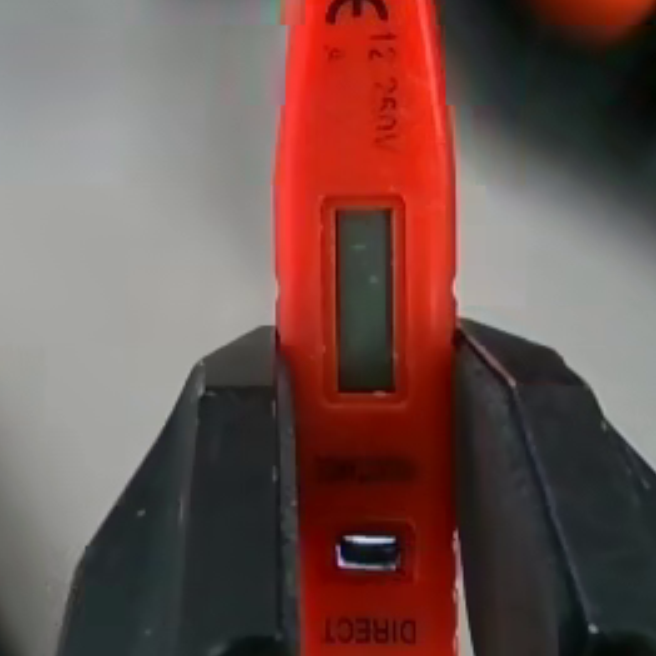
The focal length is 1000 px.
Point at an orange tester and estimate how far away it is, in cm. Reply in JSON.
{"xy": [366, 211], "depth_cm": 8.8}
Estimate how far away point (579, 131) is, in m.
0.13
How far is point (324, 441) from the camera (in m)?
0.09
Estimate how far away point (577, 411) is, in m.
0.08
